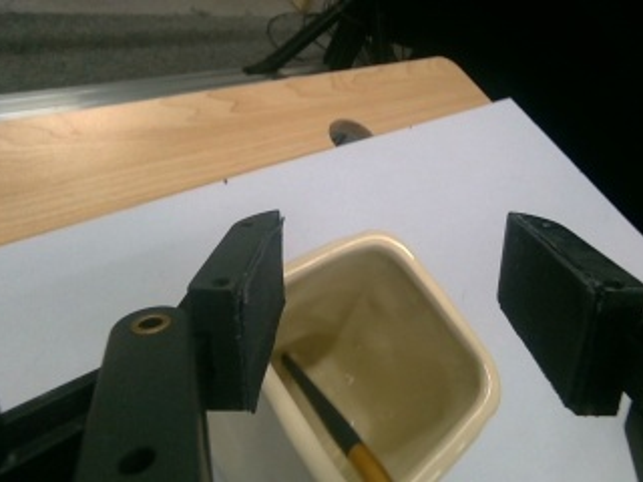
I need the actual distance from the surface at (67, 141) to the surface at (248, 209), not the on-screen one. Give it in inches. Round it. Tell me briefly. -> ~5 inches
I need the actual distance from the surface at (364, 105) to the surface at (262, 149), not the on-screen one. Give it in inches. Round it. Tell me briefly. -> ~5 inches
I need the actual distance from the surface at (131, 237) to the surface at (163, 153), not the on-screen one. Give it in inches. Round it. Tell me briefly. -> ~4 inches
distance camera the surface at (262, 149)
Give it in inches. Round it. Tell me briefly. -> It's about 14 inches away.
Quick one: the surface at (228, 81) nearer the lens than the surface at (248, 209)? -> nope
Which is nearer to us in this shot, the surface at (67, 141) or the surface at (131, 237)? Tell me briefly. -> Going with the surface at (131, 237).
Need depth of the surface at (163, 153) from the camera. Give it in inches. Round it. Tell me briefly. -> Looks like 13 inches.
